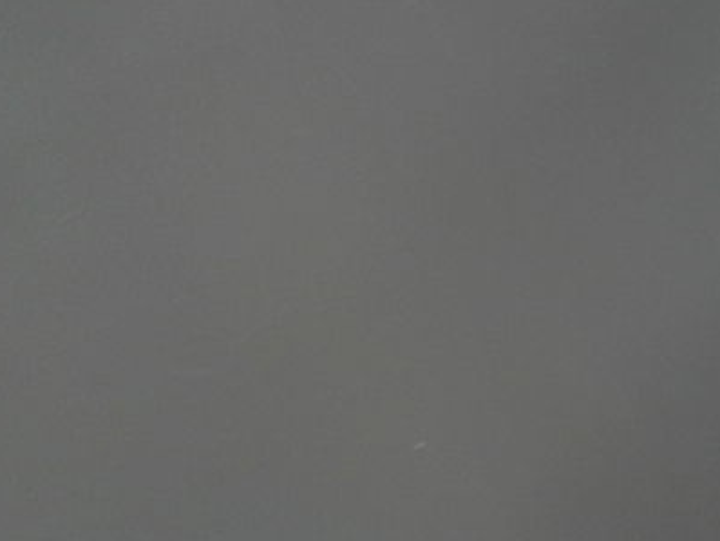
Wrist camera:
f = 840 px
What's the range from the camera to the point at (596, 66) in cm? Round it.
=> Estimated at 29 cm.
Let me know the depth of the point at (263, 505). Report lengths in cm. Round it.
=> Looks like 31 cm.
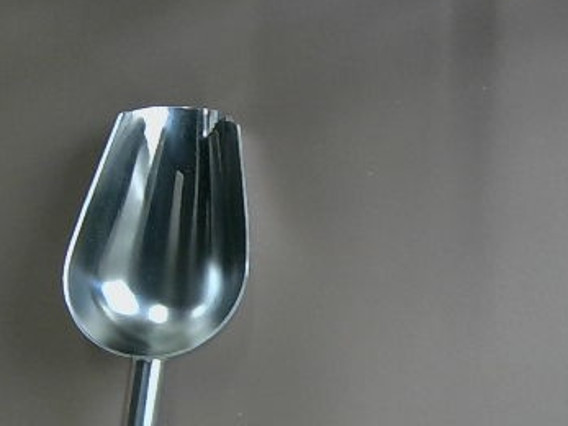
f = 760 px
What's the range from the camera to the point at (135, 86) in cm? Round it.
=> Estimated at 46 cm.
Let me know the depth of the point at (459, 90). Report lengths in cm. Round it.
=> Looks like 43 cm.
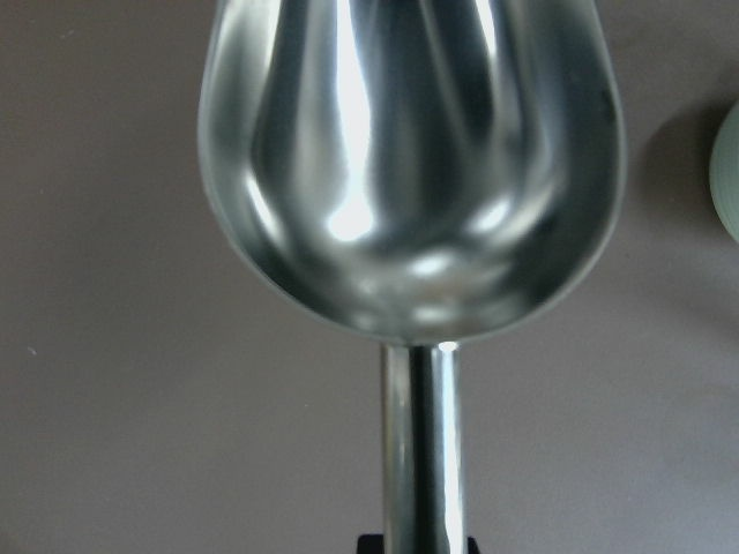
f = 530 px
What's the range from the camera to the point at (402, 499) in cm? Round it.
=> Estimated at 8 cm.
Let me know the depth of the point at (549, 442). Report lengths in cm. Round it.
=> Looks like 34 cm.
